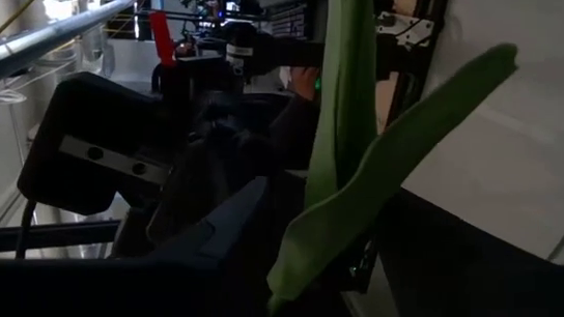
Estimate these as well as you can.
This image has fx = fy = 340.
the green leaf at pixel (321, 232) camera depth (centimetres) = 8.2
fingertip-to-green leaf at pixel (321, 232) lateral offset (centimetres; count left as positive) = 0.3
